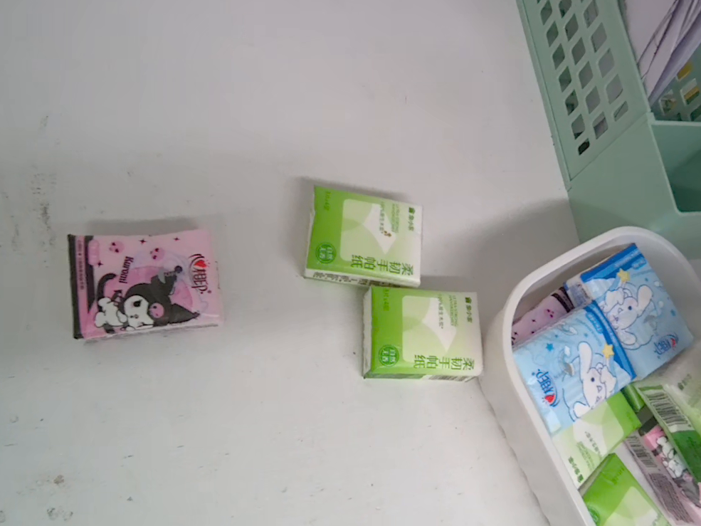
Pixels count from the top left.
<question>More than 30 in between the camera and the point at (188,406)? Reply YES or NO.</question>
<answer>NO.</answer>
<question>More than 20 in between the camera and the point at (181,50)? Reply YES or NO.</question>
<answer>NO.</answer>
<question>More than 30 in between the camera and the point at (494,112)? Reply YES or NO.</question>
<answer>NO.</answer>
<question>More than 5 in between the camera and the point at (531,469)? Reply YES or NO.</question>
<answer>YES.</answer>
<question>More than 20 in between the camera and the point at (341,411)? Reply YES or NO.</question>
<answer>NO.</answer>
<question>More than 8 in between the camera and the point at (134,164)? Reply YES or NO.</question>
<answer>YES.</answer>
